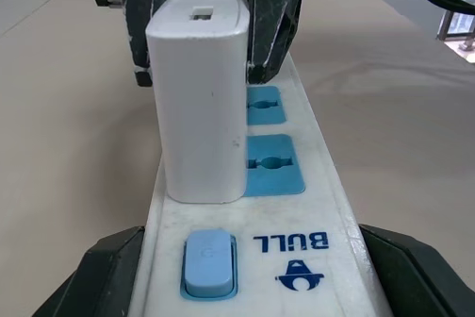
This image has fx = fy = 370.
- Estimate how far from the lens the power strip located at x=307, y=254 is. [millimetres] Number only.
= 88
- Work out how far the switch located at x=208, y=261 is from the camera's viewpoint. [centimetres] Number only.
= 8
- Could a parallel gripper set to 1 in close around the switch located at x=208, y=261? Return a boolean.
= true
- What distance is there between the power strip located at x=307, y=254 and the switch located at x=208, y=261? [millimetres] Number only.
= 24
